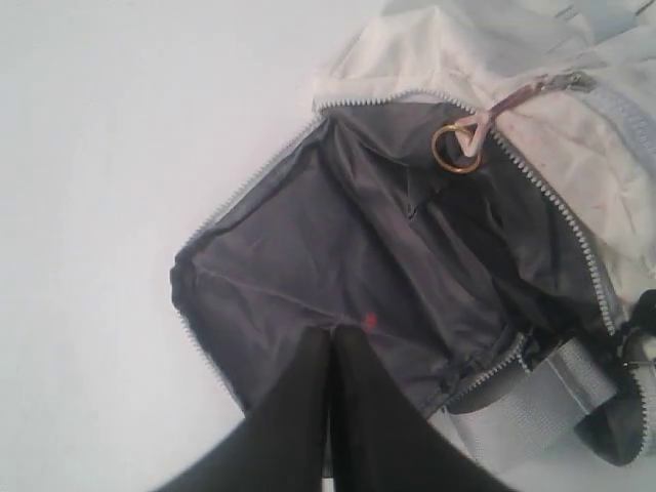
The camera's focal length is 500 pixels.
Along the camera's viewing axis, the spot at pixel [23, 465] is 35 cm out.
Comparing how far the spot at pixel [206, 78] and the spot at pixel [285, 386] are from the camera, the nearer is the spot at pixel [285, 386].
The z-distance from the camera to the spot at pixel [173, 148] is 39 cm.
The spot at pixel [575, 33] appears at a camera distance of 34 cm.
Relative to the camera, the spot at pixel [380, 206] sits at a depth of 34 cm.
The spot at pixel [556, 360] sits 30 cm from the camera.
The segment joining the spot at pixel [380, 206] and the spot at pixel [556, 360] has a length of 14 cm.
